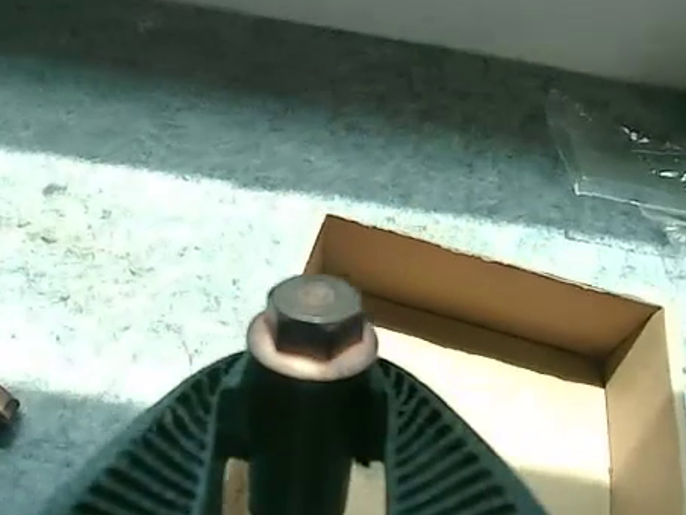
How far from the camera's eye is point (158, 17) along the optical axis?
16.83 inches

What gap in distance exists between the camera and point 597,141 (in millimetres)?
417

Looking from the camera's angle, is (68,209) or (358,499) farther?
(68,209)

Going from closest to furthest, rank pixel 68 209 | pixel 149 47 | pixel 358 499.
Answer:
pixel 358 499, pixel 68 209, pixel 149 47

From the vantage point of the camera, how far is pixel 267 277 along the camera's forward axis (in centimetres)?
31.7

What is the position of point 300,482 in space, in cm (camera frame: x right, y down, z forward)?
(-0.7, 3.8, 11.7)

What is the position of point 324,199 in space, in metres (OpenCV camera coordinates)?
(-0.009, -0.030, 0.354)

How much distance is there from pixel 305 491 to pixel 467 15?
0.383 m

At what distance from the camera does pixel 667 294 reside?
34.9cm

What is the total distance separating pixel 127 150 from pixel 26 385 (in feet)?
0.444

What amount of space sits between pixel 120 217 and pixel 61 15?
16.9 cm

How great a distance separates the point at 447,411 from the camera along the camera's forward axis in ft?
0.351

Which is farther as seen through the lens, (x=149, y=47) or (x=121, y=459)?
(x=149, y=47)

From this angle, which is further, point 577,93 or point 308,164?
point 577,93

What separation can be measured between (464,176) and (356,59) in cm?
11.3

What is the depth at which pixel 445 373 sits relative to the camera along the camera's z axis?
0.299 metres

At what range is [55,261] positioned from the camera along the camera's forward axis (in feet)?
1.001

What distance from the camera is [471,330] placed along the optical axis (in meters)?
0.315

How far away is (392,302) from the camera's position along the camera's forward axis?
1.043 ft

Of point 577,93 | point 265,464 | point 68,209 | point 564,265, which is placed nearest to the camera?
point 265,464

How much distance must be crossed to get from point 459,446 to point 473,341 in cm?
21.6

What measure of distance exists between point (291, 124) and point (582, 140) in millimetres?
178

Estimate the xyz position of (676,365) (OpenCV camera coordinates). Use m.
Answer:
(0.126, 0.041, 0.261)
